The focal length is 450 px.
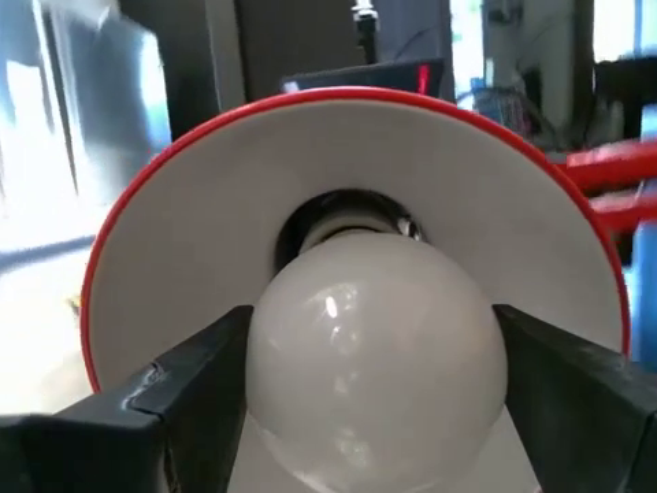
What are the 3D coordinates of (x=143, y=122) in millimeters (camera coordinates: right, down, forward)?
(-1094, -732, 2626)

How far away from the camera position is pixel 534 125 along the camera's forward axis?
843 mm

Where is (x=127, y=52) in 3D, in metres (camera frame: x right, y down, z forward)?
(-1.134, -1.096, 2.512)

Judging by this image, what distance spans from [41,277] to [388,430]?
60.07 inches

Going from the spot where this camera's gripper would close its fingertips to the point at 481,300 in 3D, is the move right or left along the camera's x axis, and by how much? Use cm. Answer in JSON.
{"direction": "right", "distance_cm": 2.0}

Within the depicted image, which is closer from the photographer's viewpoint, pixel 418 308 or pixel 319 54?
pixel 418 308

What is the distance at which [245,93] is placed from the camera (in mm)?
3071

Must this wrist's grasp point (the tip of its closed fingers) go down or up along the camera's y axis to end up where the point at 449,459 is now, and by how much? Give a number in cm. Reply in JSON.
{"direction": "down", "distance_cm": 2.1}

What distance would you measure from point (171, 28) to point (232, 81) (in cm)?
57.0

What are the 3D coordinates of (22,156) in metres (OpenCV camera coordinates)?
(-1.194, -0.350, 1.735)

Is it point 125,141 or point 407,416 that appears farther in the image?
point 125,141

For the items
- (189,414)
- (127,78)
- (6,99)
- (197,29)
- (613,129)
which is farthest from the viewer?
(197,29)

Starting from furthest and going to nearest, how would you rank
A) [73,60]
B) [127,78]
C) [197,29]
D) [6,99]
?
[197,29], [127,78], [73,60], [6,99]

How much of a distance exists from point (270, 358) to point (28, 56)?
2.254 metres

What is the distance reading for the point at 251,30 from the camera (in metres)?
3.003

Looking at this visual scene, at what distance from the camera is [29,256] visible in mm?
1253

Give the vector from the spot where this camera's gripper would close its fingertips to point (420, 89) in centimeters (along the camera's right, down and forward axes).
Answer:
(17.2, -33.0, 76.7)

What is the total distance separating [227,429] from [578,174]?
29.1 cm

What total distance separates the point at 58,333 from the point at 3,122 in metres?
1.124

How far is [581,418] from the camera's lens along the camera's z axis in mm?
70

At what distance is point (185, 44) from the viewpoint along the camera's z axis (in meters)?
3.079

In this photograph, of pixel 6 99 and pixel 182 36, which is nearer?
pixel 6 99

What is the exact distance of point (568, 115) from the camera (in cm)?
75.8

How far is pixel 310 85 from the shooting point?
857 millimetres

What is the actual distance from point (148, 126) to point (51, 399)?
1588 millimetres

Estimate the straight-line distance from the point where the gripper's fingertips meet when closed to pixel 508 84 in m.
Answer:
0.988

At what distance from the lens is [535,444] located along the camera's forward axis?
0.273ft
